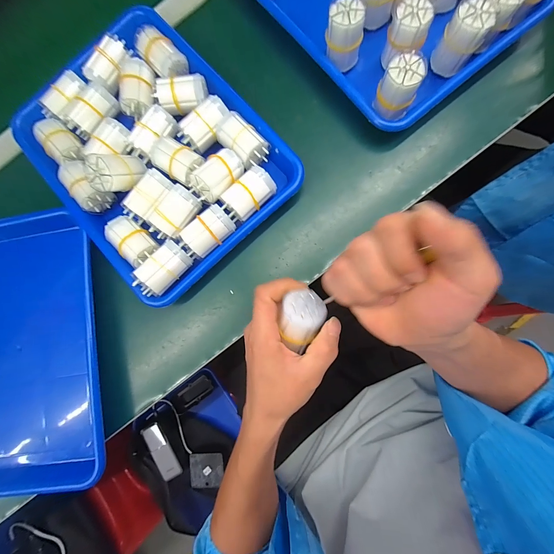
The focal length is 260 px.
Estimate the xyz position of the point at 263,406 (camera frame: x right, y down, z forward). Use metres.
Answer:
(-0.012, 0.118, 0.239)

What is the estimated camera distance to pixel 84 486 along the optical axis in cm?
29.1

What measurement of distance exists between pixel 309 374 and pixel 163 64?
15.40 inches

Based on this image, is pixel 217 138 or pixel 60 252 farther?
pixel 60 252

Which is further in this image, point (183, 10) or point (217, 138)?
point (183, 10)

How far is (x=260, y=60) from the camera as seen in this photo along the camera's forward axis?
35.3 centimetres

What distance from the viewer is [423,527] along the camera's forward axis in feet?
0.813

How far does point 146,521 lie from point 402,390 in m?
0.724

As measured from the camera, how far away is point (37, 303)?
477 mm

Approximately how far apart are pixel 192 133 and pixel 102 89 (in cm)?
13.2

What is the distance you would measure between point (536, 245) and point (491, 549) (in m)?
0.508

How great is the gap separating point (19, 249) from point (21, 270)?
0.037 m

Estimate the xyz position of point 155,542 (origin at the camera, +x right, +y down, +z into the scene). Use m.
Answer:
(-0.486, 1.068, 1.040)

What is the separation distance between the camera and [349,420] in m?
0.383

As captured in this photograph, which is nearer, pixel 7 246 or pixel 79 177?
pixel 79 177

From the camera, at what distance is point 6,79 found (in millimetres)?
1028

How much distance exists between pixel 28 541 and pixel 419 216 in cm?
97.8

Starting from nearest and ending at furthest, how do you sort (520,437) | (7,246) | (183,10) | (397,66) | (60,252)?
(520,437)
(397,66)
(183,10)
(7,246)
(60,252)

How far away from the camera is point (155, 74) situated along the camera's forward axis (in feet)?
1.106

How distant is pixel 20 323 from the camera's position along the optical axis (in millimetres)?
445

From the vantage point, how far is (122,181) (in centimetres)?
29.7

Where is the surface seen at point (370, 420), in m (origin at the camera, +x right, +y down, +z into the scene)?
(0.132, 0.203, 0.370)

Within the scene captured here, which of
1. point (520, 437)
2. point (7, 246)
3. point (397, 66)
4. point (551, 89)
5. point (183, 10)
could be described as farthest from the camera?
point (7, 246)
